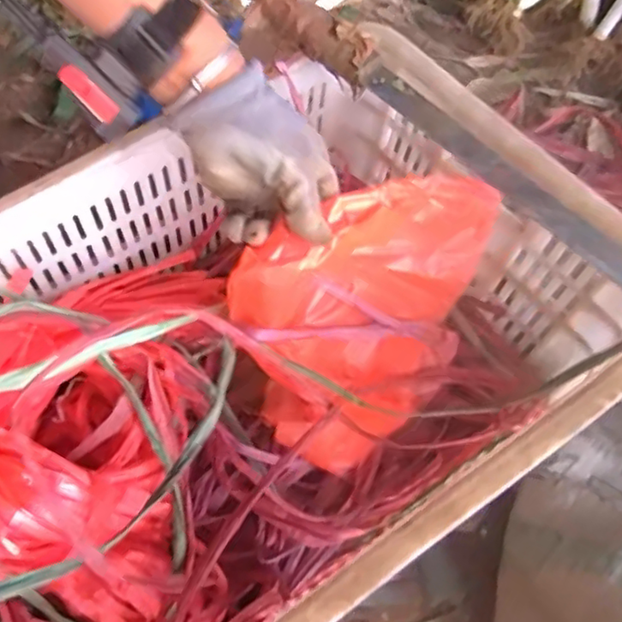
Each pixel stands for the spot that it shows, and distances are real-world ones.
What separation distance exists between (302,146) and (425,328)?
0.651 ft

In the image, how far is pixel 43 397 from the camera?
17.99 inches

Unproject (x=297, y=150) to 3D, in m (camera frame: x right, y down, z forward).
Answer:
(-0.011, -0.101, 0.378)

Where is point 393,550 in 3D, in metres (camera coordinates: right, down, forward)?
(0.042, 0.128, 0.321)

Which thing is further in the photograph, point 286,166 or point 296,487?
point 296,487

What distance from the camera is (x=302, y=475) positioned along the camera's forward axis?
20.28 inches

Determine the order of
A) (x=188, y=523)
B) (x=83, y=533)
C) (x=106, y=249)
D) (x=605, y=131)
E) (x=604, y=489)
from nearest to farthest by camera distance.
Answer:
(x=83, y=533) → (x=188, y=523) → (x=106, y=249) → (x=604, y=489) → (x=605, y=131)

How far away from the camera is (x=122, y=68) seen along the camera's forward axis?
35.1 cm

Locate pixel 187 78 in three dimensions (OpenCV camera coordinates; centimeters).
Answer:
(-7.5, -13.8, 34.8)

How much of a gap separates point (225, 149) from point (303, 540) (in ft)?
0.990

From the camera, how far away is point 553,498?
22.86 inches

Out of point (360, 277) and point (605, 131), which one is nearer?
point (360, 277)

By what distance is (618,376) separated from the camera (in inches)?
15.27

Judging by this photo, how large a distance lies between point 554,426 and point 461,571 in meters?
0.302

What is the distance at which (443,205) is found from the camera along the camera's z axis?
0.469 metres

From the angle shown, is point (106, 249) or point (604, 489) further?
point (604, 489)

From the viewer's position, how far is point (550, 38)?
0.946 metres

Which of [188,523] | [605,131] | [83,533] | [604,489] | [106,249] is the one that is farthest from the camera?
[605,131]

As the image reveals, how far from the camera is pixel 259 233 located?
408mm

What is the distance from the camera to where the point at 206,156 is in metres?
0.380

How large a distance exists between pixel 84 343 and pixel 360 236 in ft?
0.731

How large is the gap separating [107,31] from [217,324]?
0.204 m

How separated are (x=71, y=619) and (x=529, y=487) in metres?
0.429
